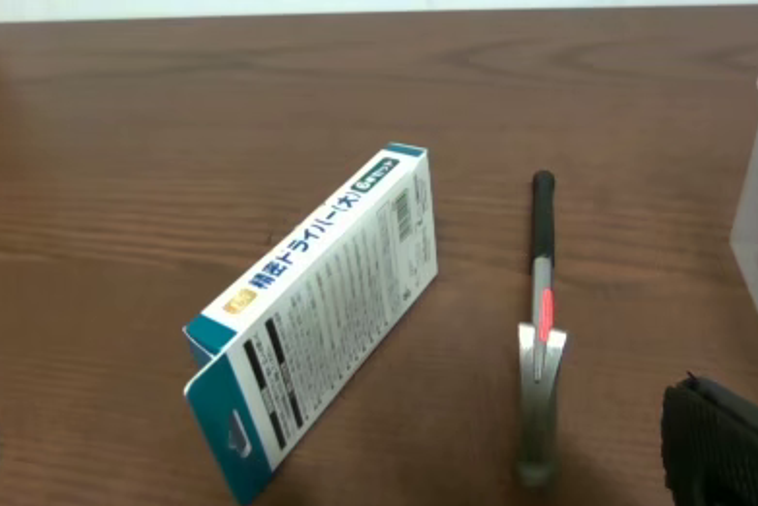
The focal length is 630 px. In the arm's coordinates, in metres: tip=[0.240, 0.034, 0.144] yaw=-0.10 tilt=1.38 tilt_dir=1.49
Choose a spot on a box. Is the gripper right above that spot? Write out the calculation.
Box: pixel (299, 318)
Spot straight below the gripper: below the image
Gap right in the image ≈ -0.025 m
Gap up in the image ≈ 0.103 m
Image right, in the arm's axes = (cos(yaw), sin(yaw)) = (cos(-0.10), sin(-0.10)) = (0.995, -0.100)
Image up, in the arm's axes = (-sin(yaw), cos(yaw)) = (0.100, 0.995)
Move = gap right × image right + gap up × image up = -0.025 × (0.995, -0.100) + 0.103 × (0.100, 0.995) = (-0.015, 0.105) m
Target = tip + move = (0.240, 0.034) + (-0.015, 0.105) = (0.225, 0.139) m
Distance to move = √((-0.015)² + 0.105²) = 0.106 m
Lined up (within 0.02 m)? 0.106 ≥ 0.02, so no
